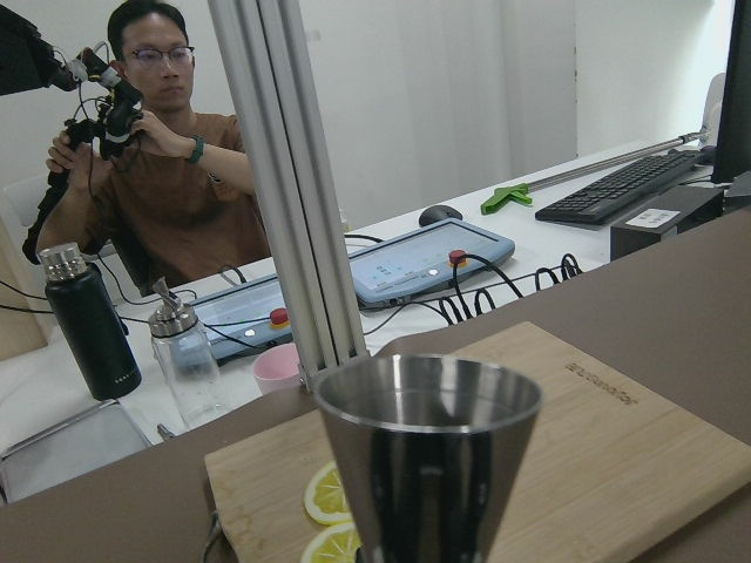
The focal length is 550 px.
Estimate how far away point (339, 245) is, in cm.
48.0
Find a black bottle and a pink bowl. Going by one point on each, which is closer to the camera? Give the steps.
Black bottle: at (76, 293), depth ≈ 71.5 cm
Pink bowl: at (275, 368), depth ≈ 64.9 cm
Depths: 64.9 < 71.5
Closer to the camera: pink bowl
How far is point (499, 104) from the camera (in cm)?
243.8
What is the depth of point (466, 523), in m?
0.139
